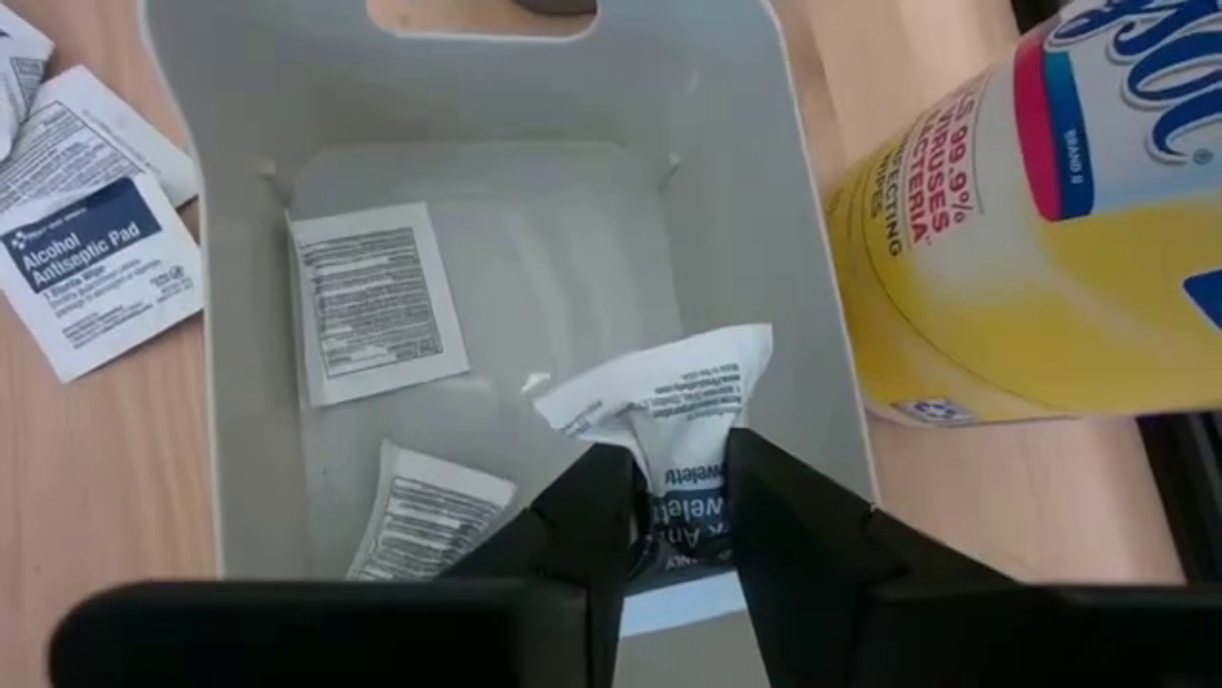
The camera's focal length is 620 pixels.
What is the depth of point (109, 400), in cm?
17.4
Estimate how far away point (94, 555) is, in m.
0.167
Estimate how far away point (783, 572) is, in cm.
7.6
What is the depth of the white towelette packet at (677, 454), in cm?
10.7
